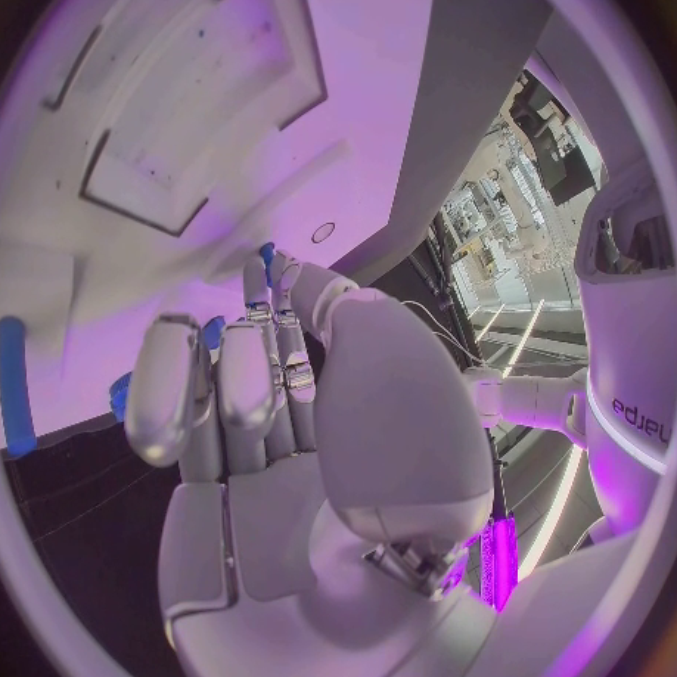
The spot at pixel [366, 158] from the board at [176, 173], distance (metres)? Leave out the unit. 0.118
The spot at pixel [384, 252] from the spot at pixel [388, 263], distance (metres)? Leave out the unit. 0.157
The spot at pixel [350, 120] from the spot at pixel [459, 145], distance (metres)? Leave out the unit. 0.172
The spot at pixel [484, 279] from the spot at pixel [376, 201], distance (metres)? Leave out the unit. 3.495
